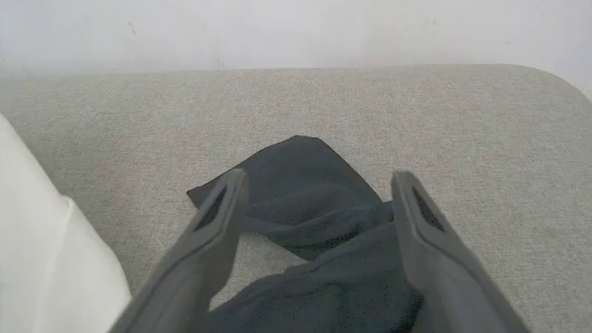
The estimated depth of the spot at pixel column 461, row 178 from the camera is eleven inches.
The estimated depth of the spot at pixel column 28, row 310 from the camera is eight inches.
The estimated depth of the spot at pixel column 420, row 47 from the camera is twenty-one inches.
